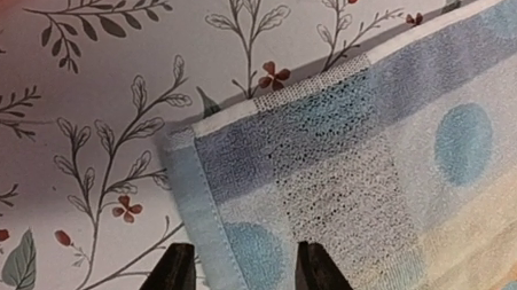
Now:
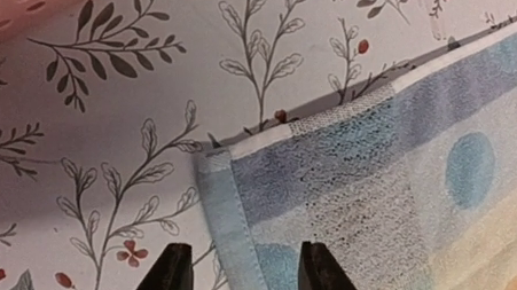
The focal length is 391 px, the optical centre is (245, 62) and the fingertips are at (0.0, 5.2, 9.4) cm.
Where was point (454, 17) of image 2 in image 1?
out of view
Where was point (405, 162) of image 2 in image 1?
[386, 136]
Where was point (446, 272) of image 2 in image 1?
[438, 253]
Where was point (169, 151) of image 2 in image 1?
[159, 106]
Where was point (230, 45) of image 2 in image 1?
[216, 0]
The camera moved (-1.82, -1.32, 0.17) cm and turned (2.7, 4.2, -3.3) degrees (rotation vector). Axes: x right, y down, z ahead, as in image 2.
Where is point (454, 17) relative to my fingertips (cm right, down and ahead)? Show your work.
Match in image 1: out of view, so can't triangulate
Depth by eye ≈ 21.1 cm
Right of the camera ≈ 12.6 cm
Down from the camera ≈ -2.7 cm
Offset = (right, down, depth) − fingertips = (12.6, -2.7, 21.1) − (0.0, 5.2, 9.4) = (12.6, -7.9, 11.7) cm
Would the fingertips close on that exact spot? no
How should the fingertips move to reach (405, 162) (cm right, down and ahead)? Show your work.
Match in image 1: (386, 136)
Lens distortion: too large to triangulate
Depth by eye ≈ 18.5 cm
Right of the camera ≈ 8.2 cm
Down from the camera ≈ 5.1 cm
Offset = (right, down, depth) − fingertips = (8.2, 5.1, 18.5) − (0.0, 5.2, 9.4) = (8.2, -0.1, 9.1) cm
Would the fingertips close on that exact spot? no
